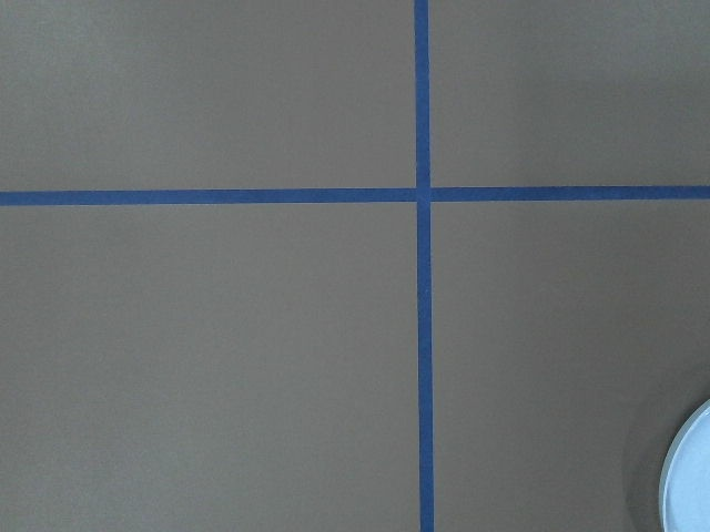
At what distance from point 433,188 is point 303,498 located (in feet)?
0.805

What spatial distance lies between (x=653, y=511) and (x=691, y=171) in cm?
25.2

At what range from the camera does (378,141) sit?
0.373 meters

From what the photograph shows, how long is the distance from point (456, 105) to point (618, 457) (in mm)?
283

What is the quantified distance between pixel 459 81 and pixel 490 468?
283mm

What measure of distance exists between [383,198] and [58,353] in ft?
0.861

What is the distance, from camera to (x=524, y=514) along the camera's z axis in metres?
0.378

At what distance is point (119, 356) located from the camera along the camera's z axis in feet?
1.231

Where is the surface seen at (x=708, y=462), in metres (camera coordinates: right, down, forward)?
(0.257, 0.142, 0.372)

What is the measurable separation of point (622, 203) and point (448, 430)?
8.21 inches

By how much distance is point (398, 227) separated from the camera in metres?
0.374

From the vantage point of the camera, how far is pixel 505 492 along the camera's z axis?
0.378m

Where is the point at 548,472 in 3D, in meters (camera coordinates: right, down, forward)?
(0.142, 0.150, 0.377)

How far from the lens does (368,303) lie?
37.5cm

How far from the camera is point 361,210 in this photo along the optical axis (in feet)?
1.225

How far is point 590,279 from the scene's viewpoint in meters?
0.375

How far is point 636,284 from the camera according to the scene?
14.75 inches

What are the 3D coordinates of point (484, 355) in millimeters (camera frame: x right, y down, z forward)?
(94, 64, 376)
